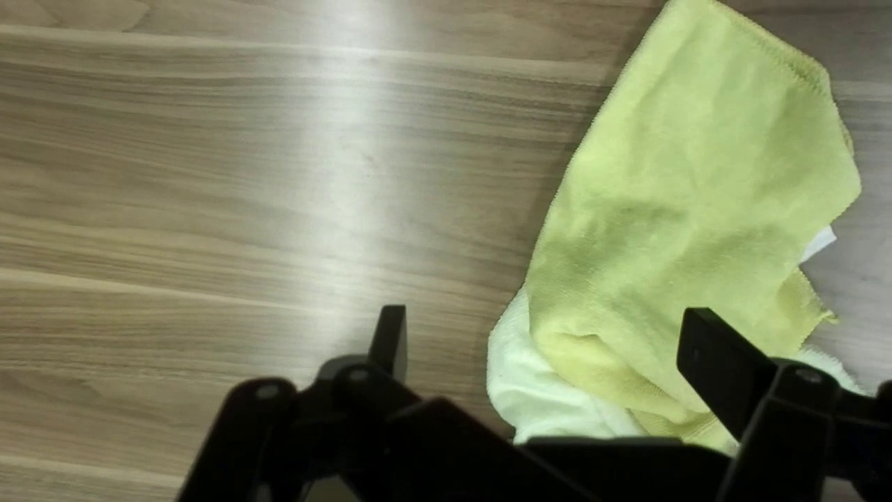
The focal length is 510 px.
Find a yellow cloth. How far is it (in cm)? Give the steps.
Location: (711, 178)
Endpoints: (605, 397), (806, 56)
Size in pixels = sqrt((806 - 605)**2 + (397 - 56)**2) = 396 px
Real size ~ 23.7 cm
Depth = focal length * real size / size in pixels = 510 * 23.7 / 396 = 30.5 cm
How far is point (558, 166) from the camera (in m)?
0.333
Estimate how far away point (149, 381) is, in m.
0.397
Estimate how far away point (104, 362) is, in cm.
39.6
